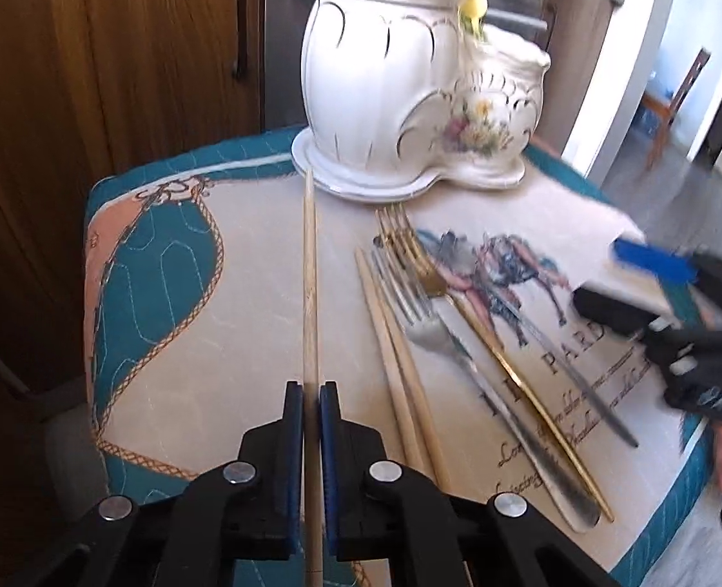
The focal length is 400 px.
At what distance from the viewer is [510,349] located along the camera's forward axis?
0.21 m

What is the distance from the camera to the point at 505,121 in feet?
0.76

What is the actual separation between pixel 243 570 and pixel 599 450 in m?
0.18

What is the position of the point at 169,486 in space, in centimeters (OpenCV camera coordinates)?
(-7.4, 7.8, 13.2)

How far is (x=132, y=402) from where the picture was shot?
0.496ft

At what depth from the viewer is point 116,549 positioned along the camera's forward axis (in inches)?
1.80

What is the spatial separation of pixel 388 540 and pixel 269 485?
0.087ft

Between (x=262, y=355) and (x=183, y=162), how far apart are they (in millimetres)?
171

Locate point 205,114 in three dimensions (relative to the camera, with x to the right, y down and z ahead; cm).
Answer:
(-17.4, -21.0, 40.1)

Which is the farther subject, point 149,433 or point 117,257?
point 117,257

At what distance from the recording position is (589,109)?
38.82 inches

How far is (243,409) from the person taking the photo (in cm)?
16.2

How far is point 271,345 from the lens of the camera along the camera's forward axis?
18.5 cm

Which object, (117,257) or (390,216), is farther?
(390,216)

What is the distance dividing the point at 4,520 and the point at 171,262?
0.44m

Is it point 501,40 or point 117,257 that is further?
point 501,40

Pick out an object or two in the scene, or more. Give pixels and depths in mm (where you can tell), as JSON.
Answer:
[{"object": "white ceramic double-pot holder", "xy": [410, 90], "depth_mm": 188}, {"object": "chair", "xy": [681, 97]}, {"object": "gold fork", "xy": [474, 322], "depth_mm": 214}, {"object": "silver fork", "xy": [434, 335], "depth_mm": 206}, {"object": "horse-print mat", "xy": [216, 342], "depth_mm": 181}, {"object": "silver spoon", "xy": [571, 368], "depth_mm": 206}]

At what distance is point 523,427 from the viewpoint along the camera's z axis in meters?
0.18
